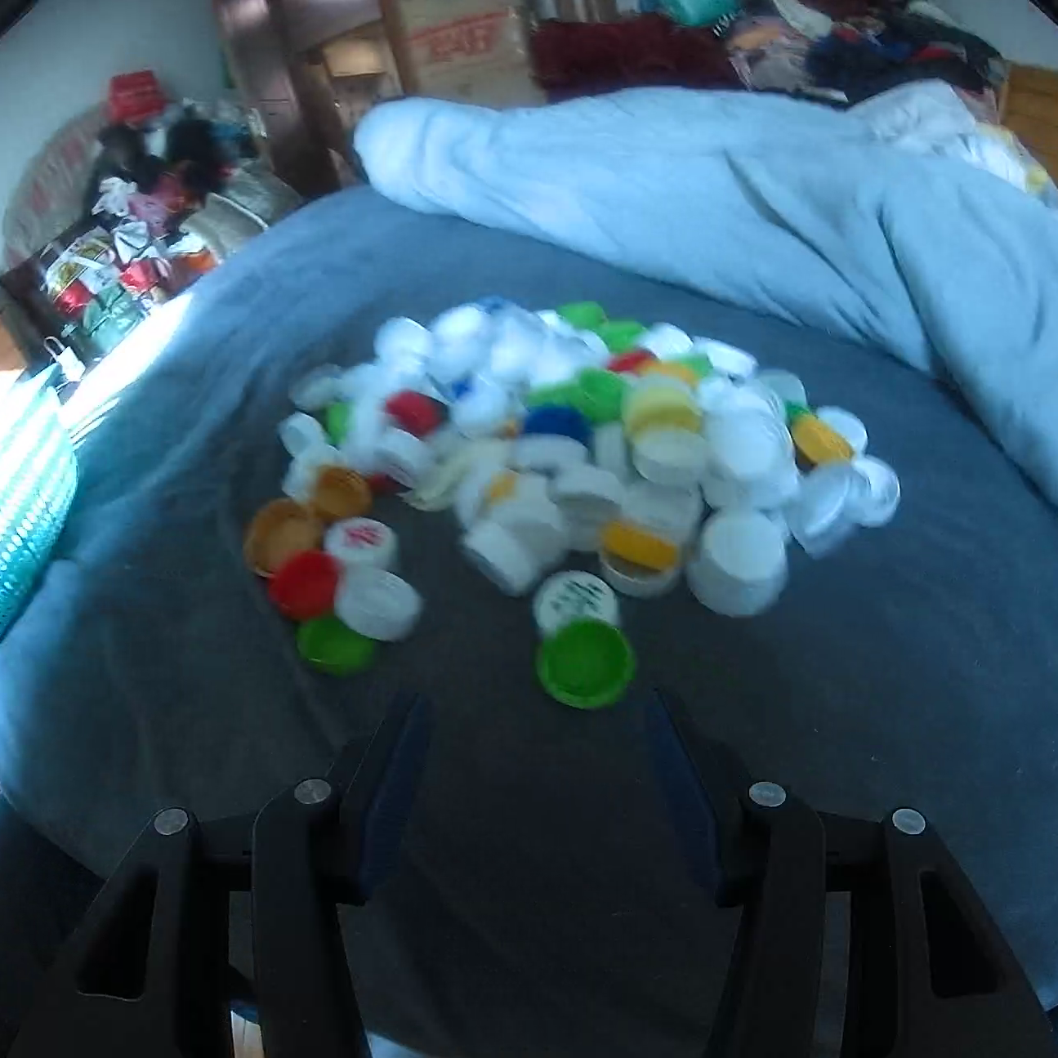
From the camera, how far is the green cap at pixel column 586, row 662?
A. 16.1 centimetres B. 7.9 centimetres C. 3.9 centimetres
A
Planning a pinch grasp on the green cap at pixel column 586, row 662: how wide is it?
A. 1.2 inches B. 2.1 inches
A
